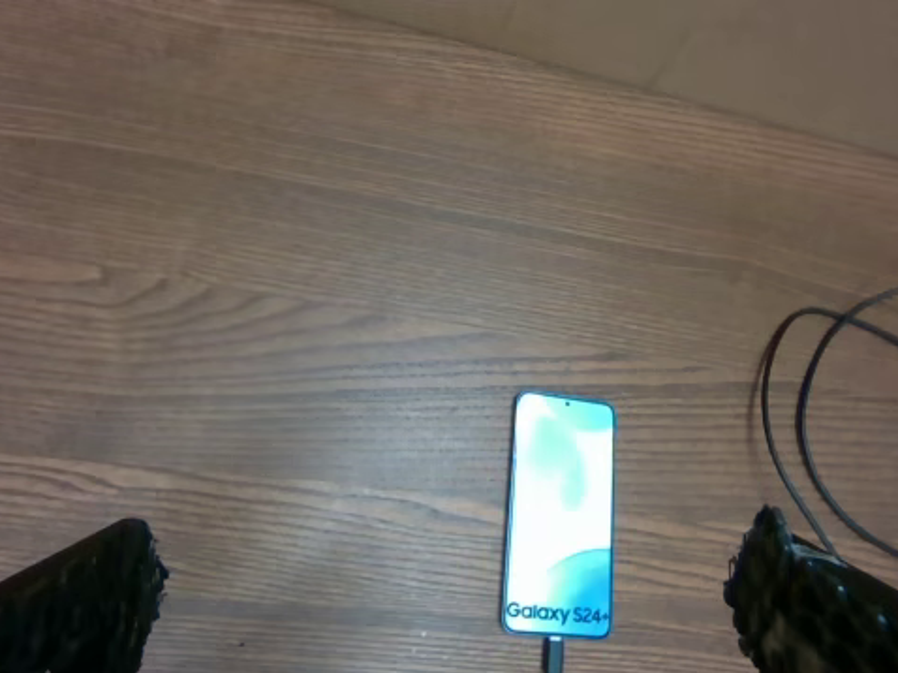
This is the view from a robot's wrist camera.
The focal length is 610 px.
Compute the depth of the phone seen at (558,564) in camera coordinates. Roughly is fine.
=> 0.41 metres.
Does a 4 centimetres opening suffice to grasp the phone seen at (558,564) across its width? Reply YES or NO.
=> NO.
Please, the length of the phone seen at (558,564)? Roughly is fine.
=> 0.16 metres.
